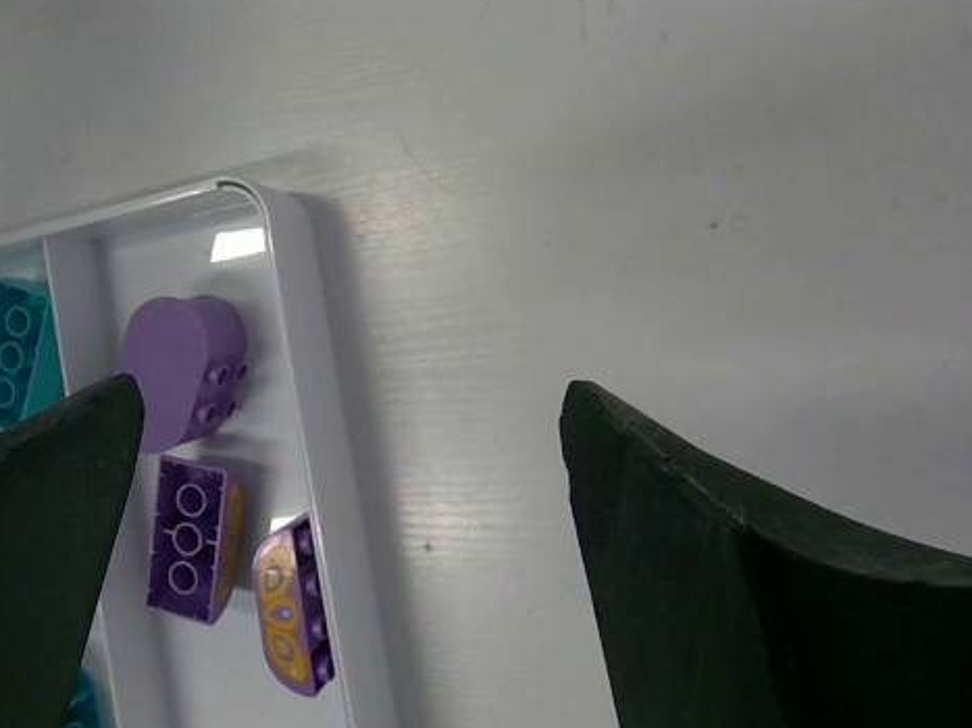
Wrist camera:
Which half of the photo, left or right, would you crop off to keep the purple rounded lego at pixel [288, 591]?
right

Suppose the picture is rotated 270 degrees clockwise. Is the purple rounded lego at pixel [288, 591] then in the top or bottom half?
bottom

